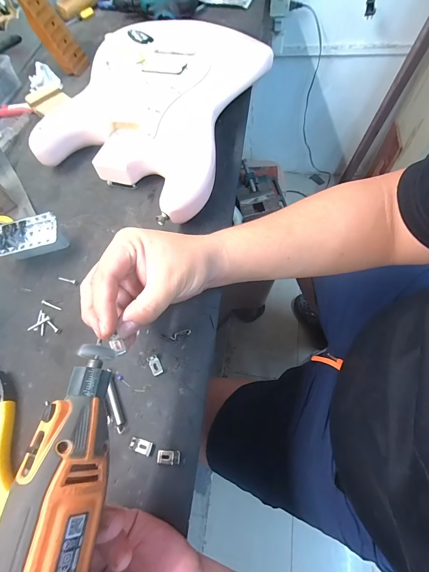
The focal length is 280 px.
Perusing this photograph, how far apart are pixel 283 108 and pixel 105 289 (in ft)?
4.055

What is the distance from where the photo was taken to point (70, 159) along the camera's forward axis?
0.446 meters

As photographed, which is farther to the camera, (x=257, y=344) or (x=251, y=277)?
(x=257, y=344)

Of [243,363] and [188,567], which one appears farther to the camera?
[243,363]

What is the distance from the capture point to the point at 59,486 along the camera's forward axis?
0.150 meters

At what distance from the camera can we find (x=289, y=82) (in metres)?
1.042

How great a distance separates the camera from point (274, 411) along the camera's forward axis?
521 millimetres

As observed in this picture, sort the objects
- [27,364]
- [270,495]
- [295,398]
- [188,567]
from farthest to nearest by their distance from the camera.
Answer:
[295,398] > [270,495] > [27,364] > [188,567]

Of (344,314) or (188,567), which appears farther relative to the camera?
(344,314)

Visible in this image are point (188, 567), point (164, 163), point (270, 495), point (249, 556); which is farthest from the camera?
point (249, 556)

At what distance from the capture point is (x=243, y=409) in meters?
0.534

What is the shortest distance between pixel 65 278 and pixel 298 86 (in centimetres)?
115.0

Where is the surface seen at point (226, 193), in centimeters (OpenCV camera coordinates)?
(1.8, -13.1, 39.2)

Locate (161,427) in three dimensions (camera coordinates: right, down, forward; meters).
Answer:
(-0.051, 0.137, 0.268)

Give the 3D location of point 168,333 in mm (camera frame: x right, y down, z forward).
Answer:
(-51, 53, 307)

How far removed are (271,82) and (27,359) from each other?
1205mm

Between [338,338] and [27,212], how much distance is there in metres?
0.544

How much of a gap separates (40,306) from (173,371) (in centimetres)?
18.5

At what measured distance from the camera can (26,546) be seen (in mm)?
136

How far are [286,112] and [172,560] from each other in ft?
4.511

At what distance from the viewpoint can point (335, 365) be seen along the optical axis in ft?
1.452

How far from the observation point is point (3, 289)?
1.146 feet

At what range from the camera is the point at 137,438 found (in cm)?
26.4
